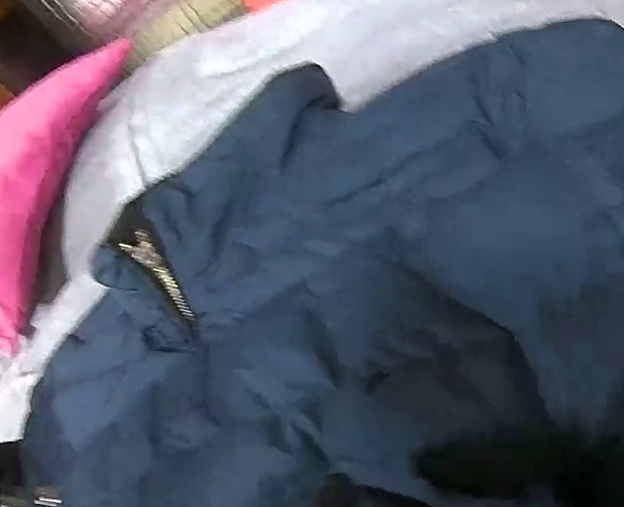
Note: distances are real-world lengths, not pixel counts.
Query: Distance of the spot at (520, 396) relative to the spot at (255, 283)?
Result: That's roughly 5.2 inches.
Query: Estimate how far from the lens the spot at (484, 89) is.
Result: It's about 6.9 inches away.
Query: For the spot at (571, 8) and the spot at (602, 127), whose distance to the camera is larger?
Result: The spot at (571, 8) is deeper.
